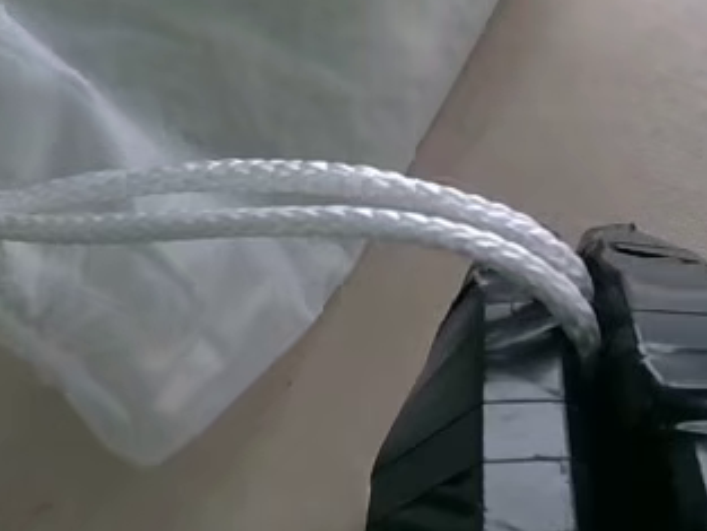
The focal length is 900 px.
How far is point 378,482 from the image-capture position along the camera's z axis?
66 millimetres

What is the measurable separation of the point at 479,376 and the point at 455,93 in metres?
0.128

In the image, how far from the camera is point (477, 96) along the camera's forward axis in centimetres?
18.5

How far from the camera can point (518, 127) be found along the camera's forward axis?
0.586ft

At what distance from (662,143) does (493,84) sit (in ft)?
0.127

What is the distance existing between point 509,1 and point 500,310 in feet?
0.464

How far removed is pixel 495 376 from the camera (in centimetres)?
6.7

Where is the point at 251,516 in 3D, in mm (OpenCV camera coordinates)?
(-15, 37, 141)

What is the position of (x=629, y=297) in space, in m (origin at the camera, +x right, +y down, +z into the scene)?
(0.022, 0.003, 0.070)

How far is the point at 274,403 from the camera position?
149mm

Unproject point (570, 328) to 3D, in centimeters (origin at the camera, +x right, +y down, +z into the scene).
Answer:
(1.8, 0.5, 7.2)

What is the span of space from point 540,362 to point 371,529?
1.7 cm

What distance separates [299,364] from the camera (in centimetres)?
15.1

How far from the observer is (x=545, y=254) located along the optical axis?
7.6 cm

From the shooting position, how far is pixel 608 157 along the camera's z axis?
0.169m

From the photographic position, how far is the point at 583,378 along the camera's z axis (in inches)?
2.81
